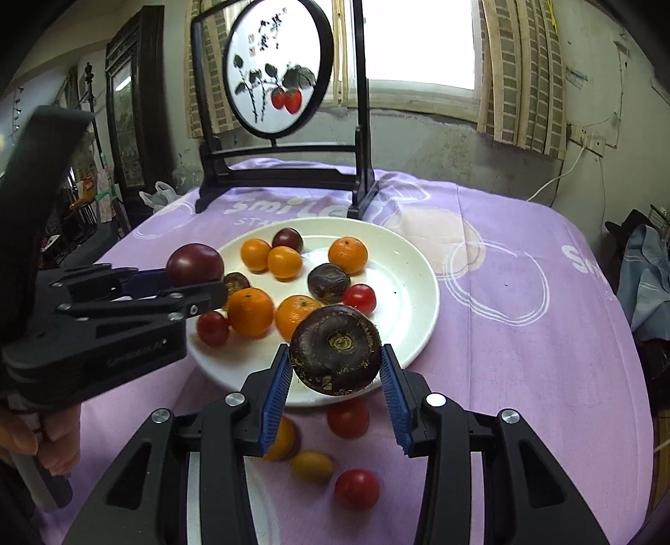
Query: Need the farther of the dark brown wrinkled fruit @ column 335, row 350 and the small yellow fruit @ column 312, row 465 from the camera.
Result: The small yellow fruit, by depth.
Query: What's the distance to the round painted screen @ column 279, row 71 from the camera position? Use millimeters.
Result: The camera is 305 millimeters from the round painted screen @ column 279, row 71.
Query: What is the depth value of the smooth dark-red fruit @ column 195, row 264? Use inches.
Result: Roughly 5.7 inches.
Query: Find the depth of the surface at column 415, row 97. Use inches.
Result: It's roughly 29.6 inches from the lens.
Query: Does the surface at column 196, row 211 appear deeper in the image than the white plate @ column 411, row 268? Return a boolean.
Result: true
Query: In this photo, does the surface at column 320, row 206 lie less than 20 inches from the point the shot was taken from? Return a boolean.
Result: true
